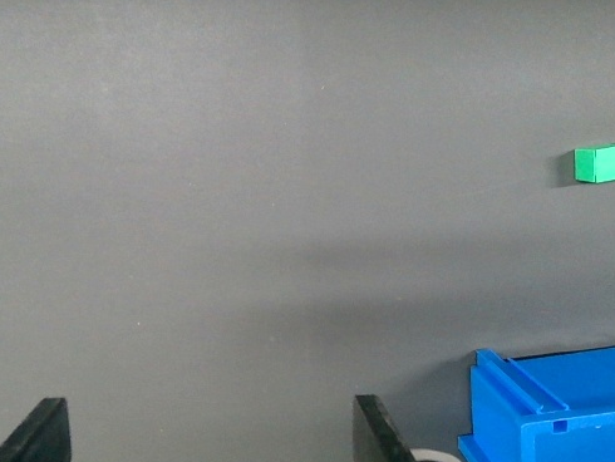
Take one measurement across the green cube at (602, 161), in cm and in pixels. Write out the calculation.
Physical size: about 3.7 cm
Edge pixels: (601, 146), (604, 181)
Apparent size = sqrt((604 - 601)^2 + (181 - 146)^2) = 35 px
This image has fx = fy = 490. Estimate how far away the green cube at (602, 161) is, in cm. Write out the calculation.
Depth = focal length * physical size / apparent size = 490 * 3.7 / 35 = 51.8 cm
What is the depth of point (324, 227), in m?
0.552
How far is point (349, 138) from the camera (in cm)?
52.9
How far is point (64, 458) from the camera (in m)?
0.147
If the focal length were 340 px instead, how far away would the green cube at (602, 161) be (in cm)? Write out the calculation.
Depth = focal length * physical size / apparent size = 340 * 3.7 / 35 = 35.9 cm
